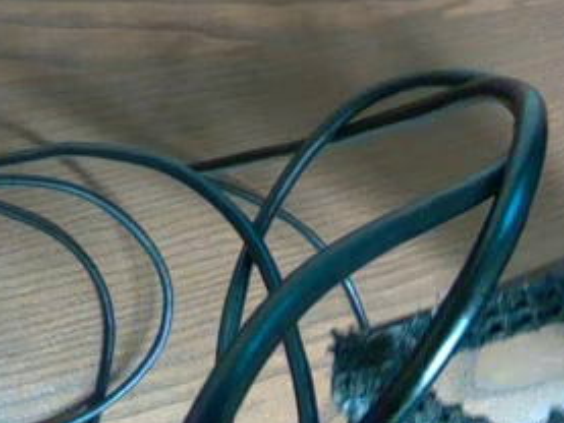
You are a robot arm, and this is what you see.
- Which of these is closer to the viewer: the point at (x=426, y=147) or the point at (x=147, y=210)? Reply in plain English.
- The point at (x=147, y=210) is closer.
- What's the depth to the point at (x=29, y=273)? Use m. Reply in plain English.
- The point at (x=29, y=273) sits about 0.277 meters away.
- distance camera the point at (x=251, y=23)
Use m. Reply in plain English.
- 0.368 meters or so.
